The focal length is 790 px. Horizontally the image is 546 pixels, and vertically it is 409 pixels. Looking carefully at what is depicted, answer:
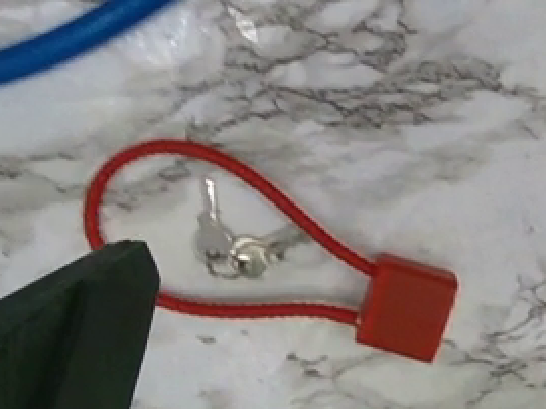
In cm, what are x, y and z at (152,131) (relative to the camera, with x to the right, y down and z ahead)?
(-4.3, -2.7, 29.9)

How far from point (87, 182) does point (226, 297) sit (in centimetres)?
6.7

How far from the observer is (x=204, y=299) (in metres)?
0.31

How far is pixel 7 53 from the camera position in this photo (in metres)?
0.28

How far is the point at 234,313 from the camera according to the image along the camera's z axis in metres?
0.30

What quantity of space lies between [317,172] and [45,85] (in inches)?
4.01

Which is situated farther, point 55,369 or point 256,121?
point 256,121

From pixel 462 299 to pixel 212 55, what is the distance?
0.13m

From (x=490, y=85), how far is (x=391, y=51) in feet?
0.13

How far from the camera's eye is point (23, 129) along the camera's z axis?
30.3 cm

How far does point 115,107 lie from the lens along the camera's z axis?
29.8 centimetres

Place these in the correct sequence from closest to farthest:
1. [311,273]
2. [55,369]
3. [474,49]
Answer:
[55,369]
[474,49]
[311,273]

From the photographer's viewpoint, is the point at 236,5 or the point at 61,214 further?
the point at 61,214

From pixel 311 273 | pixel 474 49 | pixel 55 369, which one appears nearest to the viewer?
pixel 55 369

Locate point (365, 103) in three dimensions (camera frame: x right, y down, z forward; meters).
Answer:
(0.035, -0.037, 0.290)

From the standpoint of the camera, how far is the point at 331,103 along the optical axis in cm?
29.1

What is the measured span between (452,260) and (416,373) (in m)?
0.05

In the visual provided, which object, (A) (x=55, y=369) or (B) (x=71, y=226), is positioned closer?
(A) (x=55, y=369)

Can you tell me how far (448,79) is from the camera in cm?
28.5

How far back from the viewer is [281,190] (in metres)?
0.30

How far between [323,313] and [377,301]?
2.2cm

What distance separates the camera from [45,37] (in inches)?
11.02

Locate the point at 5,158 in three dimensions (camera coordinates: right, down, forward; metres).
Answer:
(-0.095, -0.017, 0.306)
